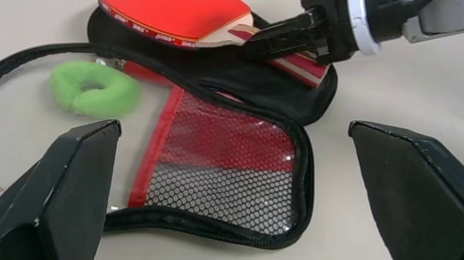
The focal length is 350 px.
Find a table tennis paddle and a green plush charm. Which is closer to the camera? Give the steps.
Table tennis paddle: at (222, 24), depth ≈ 35.9 cm
Green plush charm: at (86, 87), depth ≈ 29.3 cm
Compare the depths: 29.3 < 35.9
Answer: green plush charm
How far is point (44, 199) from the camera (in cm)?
6.1
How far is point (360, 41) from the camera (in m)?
0.274
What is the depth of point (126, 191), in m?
0.239
